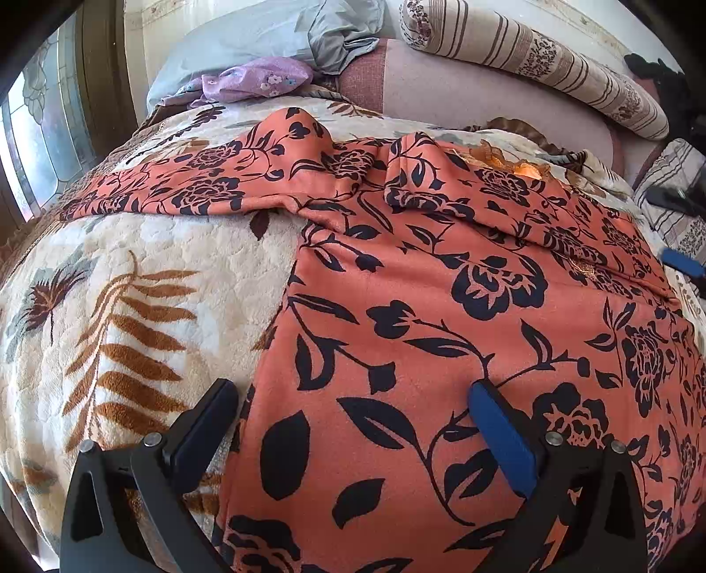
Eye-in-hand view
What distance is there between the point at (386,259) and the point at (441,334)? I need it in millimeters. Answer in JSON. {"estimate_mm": 47}
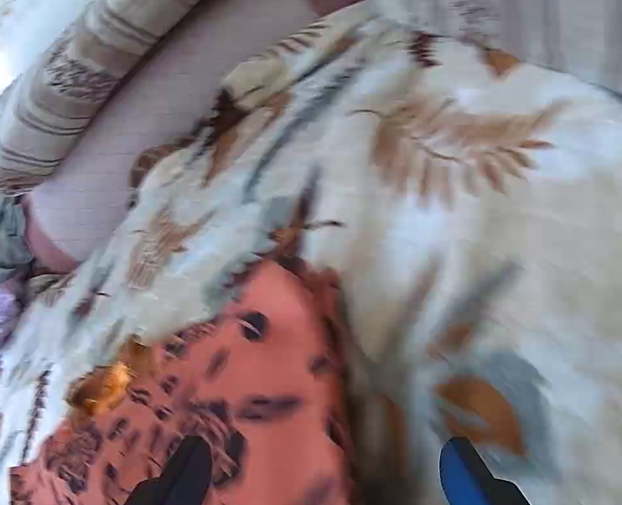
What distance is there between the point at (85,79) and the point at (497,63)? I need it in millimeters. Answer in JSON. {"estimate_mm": 511}
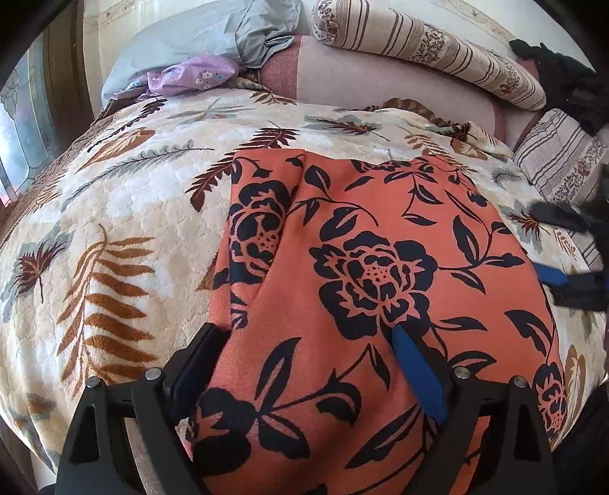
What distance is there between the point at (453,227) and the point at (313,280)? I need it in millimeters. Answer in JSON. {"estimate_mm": 107}
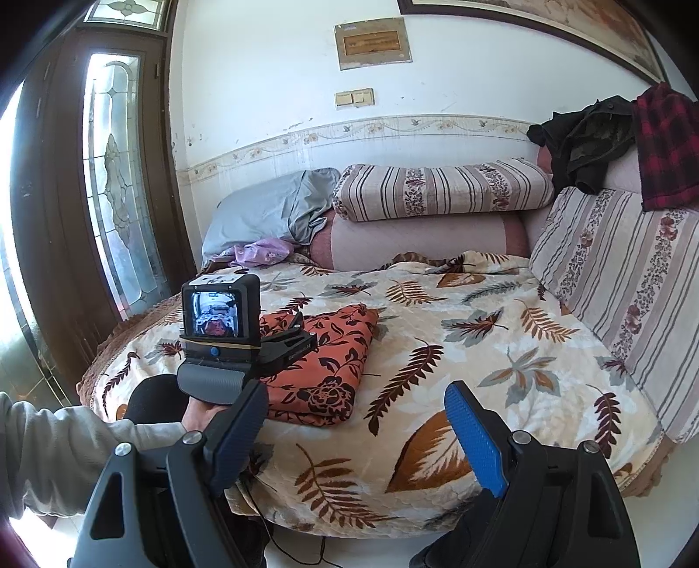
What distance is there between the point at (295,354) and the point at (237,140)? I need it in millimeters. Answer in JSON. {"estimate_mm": 1298}
